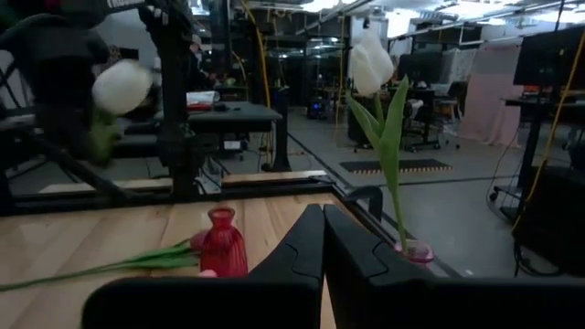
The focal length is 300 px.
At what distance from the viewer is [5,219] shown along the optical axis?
1.895ft

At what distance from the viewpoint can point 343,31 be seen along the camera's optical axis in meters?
5.098

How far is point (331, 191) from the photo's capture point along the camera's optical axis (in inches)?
29.49

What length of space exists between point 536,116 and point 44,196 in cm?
295.1

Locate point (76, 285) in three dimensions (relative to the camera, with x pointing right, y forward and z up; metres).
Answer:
(-0.306, 0.411, -0.168)

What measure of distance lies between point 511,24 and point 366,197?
5.510 meters

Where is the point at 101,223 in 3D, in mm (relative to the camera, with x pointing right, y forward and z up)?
(-377, 573, -113)

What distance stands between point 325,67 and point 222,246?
17.420ft

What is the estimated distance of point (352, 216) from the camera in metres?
0.637

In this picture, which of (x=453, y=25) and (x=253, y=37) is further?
(x=453, y=25)

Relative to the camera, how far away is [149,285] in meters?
0.035

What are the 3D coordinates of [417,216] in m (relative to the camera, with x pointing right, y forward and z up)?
(0.972, 2.360, -0.403)

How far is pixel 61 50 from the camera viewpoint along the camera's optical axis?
29.1 cm

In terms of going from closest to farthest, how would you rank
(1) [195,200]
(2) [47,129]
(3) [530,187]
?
(2) [47,129], (1) [195,200], (3) [530,187]

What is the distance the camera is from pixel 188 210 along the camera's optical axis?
0.638 metres

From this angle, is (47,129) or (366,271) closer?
(366,271)

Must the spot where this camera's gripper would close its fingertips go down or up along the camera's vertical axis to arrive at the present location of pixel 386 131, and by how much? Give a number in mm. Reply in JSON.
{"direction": "up", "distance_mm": 46}

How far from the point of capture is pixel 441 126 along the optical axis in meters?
4.494

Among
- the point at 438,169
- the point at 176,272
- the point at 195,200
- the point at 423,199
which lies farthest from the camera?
the point at 438,169

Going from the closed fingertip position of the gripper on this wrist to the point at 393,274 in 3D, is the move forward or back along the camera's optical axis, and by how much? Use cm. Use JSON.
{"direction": "back", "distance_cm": 5.0}

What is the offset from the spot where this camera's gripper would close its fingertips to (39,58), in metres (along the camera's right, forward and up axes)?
(-0.259, 0.177, 0.123)

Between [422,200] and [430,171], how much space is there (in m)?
0.893

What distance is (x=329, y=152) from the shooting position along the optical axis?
4.027m

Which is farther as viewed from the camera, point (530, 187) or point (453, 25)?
point (453, 25)

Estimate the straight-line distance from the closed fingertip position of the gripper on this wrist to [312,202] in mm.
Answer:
592

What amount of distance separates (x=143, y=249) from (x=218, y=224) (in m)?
0.195

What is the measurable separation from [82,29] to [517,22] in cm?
593.1
